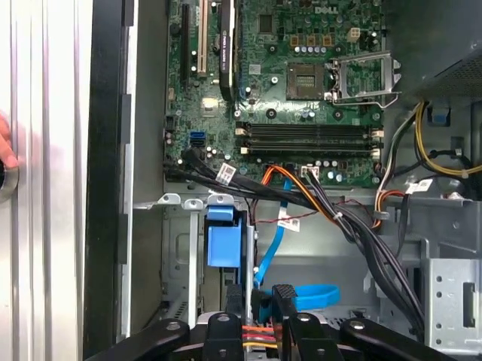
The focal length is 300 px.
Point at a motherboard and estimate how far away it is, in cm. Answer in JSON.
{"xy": [263, 74], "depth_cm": 34.5}
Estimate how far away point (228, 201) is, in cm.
19.9
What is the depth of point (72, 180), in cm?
36.7
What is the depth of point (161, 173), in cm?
33.4
